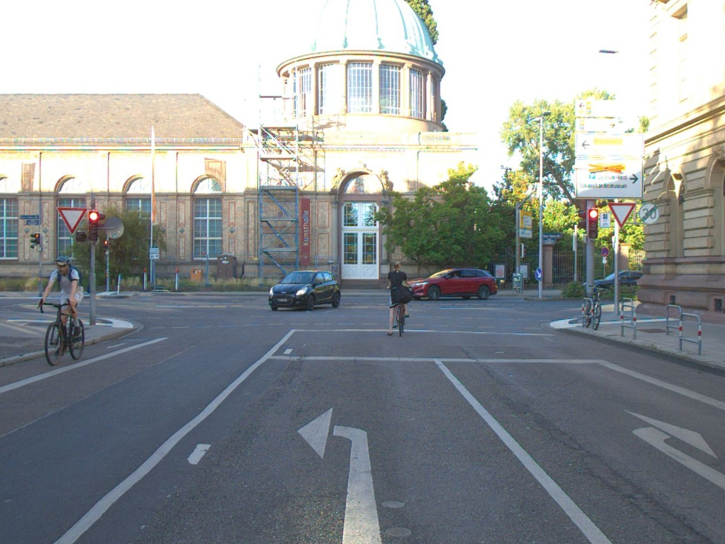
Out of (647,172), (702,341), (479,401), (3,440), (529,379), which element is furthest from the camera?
(647,172)

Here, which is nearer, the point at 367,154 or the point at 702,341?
the point at 702,341

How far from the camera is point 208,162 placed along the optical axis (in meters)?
58.0

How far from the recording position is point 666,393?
10384mm

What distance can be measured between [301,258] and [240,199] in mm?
6025

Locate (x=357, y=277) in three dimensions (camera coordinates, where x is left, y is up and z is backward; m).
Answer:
(0.34, -0.39, -57.30)

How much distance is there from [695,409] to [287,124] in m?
47.7

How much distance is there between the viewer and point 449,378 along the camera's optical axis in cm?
1179

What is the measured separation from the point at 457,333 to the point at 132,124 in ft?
154

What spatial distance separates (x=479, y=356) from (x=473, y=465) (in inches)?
336

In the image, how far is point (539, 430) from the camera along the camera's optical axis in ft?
25.7

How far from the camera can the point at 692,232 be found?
23.6m

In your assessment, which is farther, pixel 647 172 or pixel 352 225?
pixel 352 225

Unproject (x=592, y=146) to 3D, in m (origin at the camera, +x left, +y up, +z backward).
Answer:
(-6.68, 3.46, -23.19)

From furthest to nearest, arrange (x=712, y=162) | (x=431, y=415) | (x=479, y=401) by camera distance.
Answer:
(x=712, y=162), (x=479, y=401), (x=431, y=415)

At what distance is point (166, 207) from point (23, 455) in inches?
2076

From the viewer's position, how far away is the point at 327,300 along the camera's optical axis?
32.4 metres

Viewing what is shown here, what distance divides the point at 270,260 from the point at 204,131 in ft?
35.8

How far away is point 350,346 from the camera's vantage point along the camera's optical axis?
1661 cm

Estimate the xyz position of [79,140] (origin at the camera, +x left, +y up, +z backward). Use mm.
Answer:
(20576, 9133, -59024)

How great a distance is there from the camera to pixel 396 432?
7.67 metres

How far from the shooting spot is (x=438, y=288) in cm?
3998

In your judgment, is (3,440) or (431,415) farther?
(431,415)
